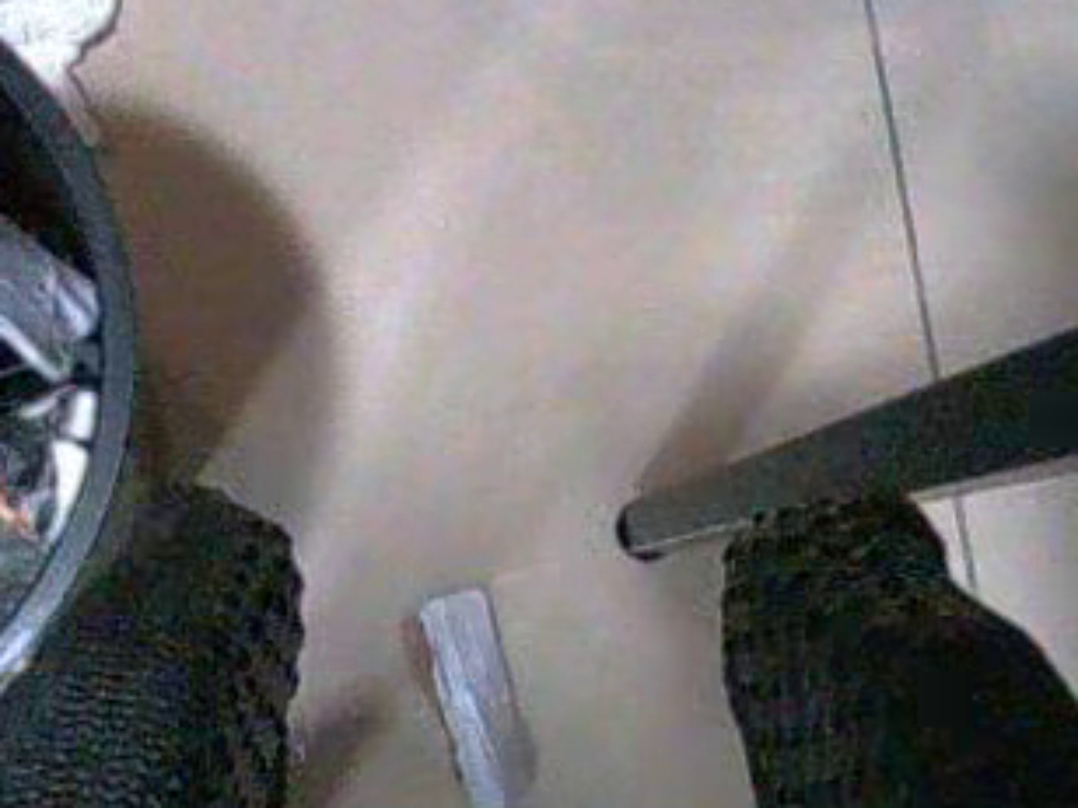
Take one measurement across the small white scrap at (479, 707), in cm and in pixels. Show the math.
Physical size: about 9.5 cm
Edge pixels: (445, 595), (510, 805)
Size in pixels = sqrt((510 - 445)^2 + (805 - 595)^2) = 220 px
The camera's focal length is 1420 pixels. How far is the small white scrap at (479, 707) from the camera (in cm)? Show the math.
Depth = focal length * physical size / size in pixels = 1420 * 9.5 / 220 = 61.3 cm
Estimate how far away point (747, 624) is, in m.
0.107
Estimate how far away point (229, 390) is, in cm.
62.1
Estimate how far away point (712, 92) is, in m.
0.644
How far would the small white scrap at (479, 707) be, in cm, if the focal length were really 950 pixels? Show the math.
Depth = focal length * physical size / size in pixels = 950 * 9.5 / 220 = 41.0 cm
